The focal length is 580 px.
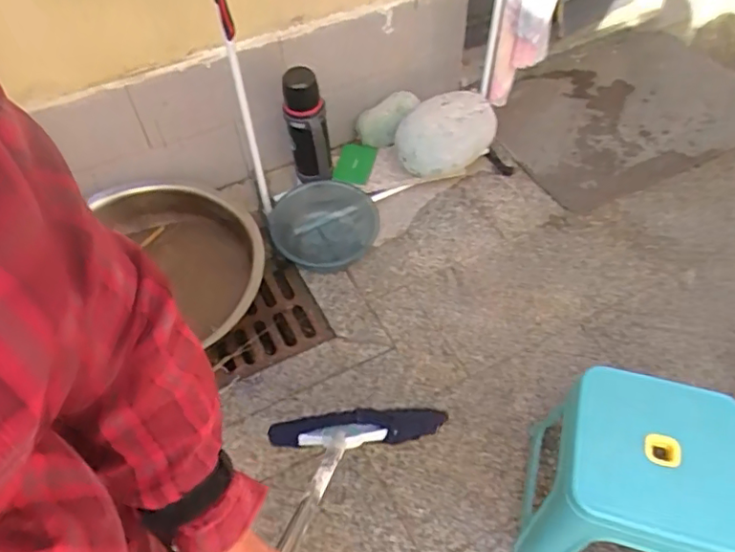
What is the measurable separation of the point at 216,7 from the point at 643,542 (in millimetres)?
1159

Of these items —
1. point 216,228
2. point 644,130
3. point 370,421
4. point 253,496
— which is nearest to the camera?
point 253,496

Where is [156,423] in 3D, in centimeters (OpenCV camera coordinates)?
(-14.3, 10.0, 39.1)

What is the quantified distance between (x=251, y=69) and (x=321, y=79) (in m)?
0.254

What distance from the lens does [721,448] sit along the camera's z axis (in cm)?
87.1

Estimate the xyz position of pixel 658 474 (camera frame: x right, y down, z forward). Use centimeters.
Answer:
(43.6, 29.9, 87.1)

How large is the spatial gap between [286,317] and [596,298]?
0.780m

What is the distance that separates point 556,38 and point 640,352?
1001 mm

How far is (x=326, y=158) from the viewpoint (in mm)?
1512

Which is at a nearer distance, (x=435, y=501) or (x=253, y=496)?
(x=253, y=496)

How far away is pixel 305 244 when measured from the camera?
162.8 centimetres

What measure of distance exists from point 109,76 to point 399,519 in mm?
1210

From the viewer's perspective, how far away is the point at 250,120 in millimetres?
1421

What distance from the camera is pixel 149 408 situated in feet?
1.266

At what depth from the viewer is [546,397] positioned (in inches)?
50.82

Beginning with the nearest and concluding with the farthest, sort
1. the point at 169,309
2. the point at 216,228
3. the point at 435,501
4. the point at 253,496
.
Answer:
the point at 169,309 < the point at 253,496 < the point at 435,501 < the point at 216,228

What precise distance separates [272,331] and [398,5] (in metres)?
0.883

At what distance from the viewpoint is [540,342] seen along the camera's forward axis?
1373 mm

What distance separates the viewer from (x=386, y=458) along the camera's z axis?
1221mm

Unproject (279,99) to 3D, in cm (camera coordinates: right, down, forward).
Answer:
(-21.4, -42.7, 140.7)

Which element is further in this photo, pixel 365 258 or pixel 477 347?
pixel 365 258

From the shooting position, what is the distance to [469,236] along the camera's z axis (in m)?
1.575

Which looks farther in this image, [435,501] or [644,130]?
[644,130]
